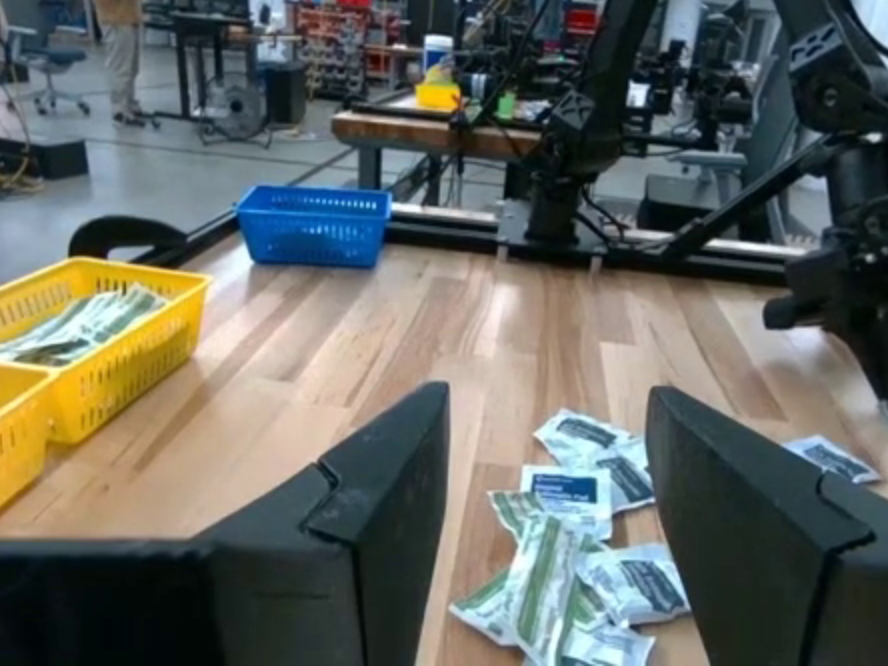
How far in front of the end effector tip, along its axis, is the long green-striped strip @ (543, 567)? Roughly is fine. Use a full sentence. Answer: Moving straight along its axis, the tool tip reaches the level of the long green-striped strip @ (543, 567) after 156 mm.
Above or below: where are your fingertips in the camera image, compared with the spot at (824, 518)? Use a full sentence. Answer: In the camera image, the fingertips are above the spot at (824, 518).
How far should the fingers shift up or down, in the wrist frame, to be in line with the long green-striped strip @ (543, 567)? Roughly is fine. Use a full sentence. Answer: For the arm to point straight at the long green-striped strip @ (543, 567), its up/down shift in the gripper's own frame is 166 mm down.
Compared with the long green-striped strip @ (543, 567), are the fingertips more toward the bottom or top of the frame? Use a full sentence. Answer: The fingertips are closer to the top edge than the long green-striped strip @ (543, 567).
